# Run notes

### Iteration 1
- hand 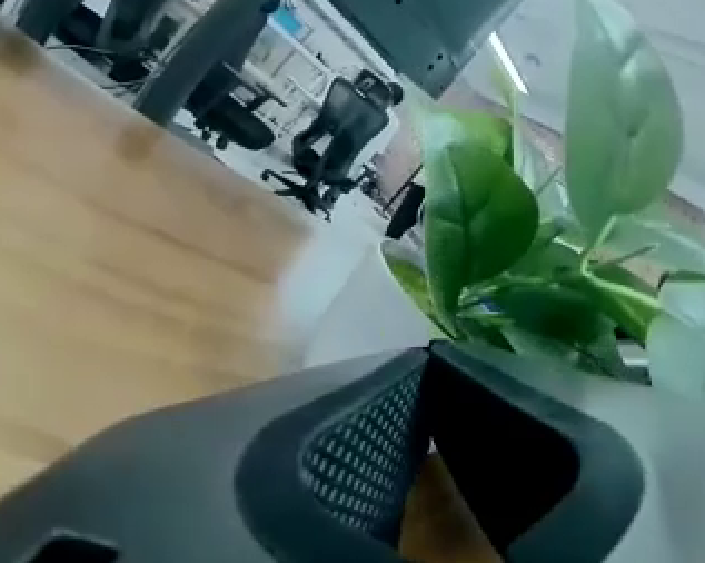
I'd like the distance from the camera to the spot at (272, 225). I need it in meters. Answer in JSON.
{"estimate_m": 0.309}

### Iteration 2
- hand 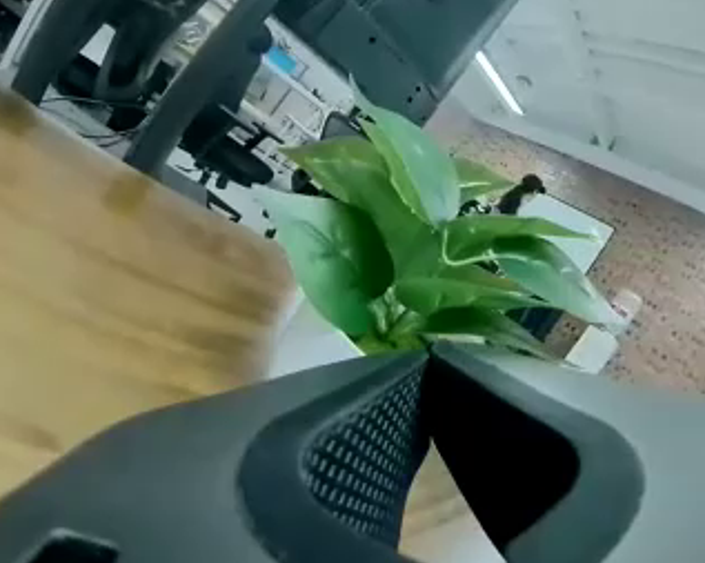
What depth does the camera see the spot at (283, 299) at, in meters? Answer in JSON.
{"estimate_m": 0.327}
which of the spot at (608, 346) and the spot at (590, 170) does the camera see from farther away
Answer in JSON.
{"estimate": "spot at (590, 170)"}
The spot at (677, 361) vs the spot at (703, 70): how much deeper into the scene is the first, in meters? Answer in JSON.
{"estimate_m": 1.115}
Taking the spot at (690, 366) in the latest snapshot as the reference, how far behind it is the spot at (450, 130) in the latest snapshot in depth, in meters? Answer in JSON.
{"estimate_m": 1.800}
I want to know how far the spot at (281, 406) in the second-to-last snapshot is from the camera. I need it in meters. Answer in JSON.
{"estimate_m": 0.082}
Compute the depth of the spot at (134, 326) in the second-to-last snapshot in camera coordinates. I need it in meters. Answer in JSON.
{"estimate_m": 0.143}
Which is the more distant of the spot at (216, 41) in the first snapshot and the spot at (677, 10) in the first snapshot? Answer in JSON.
{"estimate": "spot at (677, 10) in the first snapshot"}
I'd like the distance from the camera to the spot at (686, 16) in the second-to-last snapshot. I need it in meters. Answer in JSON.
{"estimate_m": 1.078}
